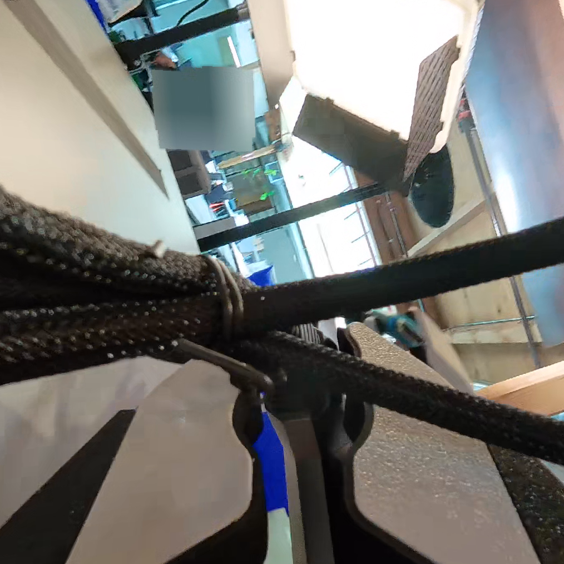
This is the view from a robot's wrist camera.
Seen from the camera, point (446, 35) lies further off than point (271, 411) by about 0.461 m.
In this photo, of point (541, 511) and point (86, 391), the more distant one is point (86, 391).
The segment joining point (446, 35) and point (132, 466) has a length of 0.605 m.
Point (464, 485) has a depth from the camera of 0.069 m.
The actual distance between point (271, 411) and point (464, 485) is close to 0.043 m.
